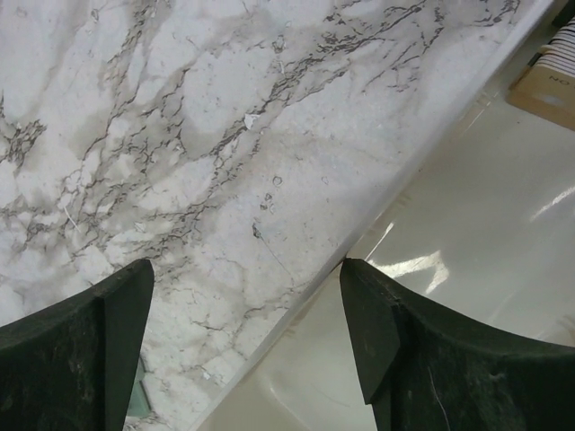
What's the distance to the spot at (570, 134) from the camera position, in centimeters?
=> I'd estimate 16.0 centimeters.
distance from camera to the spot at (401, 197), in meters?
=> The depth is 0.195 meters.
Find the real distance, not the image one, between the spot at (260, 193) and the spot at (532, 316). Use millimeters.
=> Around 149 millimeters, point to point.
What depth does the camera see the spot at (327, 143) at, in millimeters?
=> Estimated at 204 millimeters.
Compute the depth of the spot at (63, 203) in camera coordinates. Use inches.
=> Roughly 12.3 inches.
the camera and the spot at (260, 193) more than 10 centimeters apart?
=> yep
